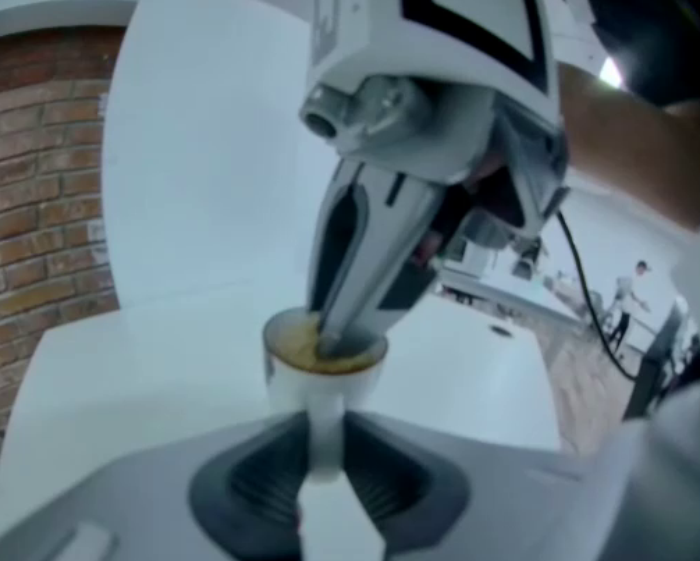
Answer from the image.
| measured distance point (414, 194) to the cup at (298, 382) | 9.3 centimeters |
| more distant: the cup at (298, 382) or point (212, 132) | point (212, 132) |
| point (301, 348) vs point (176, 313) farther | point (176, 313) |
| depth order point (170, 297) vs point (423, 389) - farther | point (170, 297) |
